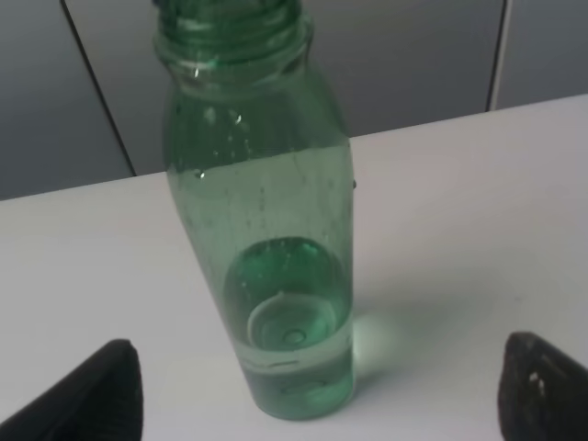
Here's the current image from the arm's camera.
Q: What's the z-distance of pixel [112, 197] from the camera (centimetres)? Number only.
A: 39.9
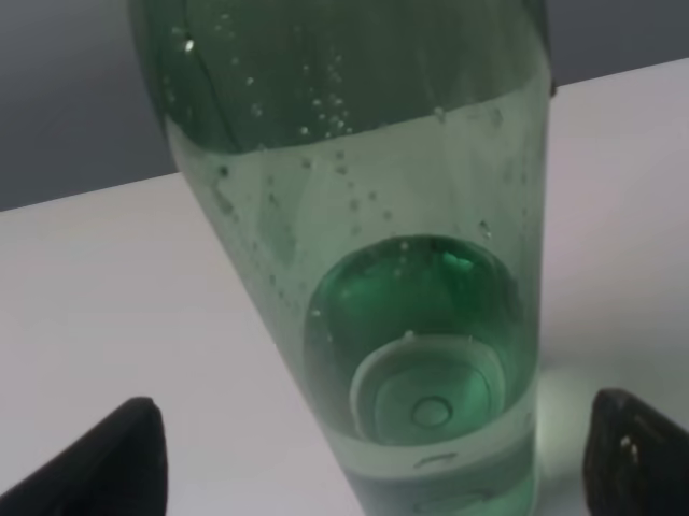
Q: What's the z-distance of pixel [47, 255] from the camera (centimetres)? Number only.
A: 31.7
